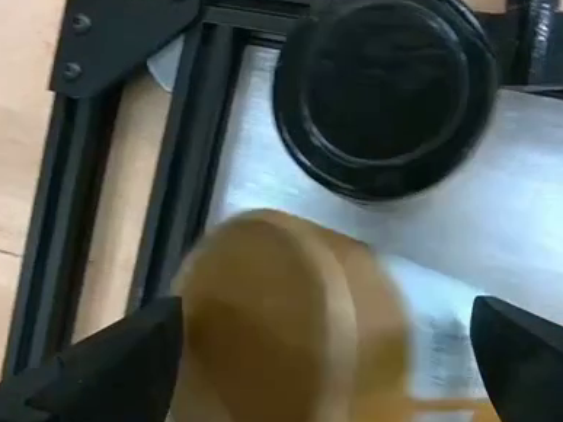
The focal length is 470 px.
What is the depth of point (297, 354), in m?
0.095
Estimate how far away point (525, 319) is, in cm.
9.1
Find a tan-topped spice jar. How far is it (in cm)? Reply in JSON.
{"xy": [287, 352], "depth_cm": 9.6}
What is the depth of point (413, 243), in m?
0.196
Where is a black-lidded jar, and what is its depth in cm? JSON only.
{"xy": [387, 80], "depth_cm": 9.2}
